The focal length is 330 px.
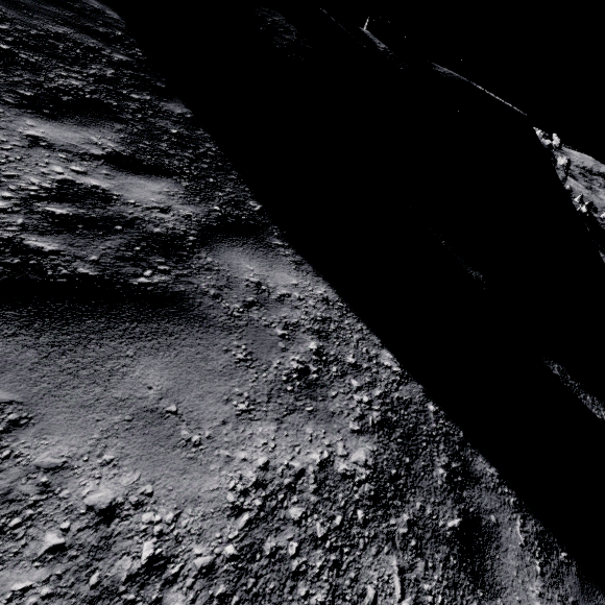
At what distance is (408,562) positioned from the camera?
1725mm

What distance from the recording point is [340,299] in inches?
130

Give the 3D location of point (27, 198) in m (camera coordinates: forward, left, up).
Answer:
(2.33, 1.91, 0.71)

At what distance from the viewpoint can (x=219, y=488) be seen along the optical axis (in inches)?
60.9

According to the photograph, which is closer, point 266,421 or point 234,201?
point 266,421

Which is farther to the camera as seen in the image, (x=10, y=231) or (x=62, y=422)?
(x=10, y=231)

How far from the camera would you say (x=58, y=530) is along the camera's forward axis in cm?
119

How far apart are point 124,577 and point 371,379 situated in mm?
1937

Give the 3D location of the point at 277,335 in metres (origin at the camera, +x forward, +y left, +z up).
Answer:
(2.51, 0.18, -0.25)

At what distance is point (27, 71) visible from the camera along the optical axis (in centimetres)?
358

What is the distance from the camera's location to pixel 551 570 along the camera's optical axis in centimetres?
214

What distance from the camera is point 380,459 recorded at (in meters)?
2.12

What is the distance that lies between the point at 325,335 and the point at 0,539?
2145mm

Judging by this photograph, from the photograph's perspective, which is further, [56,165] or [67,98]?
[67,98]

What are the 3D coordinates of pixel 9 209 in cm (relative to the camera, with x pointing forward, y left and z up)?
(219, 191, 60)

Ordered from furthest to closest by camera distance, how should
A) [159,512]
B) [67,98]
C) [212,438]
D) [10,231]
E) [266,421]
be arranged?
[67,98] → [10,231] → [266,421] → [212,438] → [159,512]

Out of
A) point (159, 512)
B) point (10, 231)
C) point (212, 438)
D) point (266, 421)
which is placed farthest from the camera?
point (10, 231)

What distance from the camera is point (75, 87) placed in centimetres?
377

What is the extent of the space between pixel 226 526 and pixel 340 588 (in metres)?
0.60

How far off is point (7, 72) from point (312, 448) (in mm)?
4631

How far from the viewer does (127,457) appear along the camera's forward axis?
4.81 ft

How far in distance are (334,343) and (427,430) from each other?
0.96 metres

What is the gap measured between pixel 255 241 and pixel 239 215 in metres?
0.44
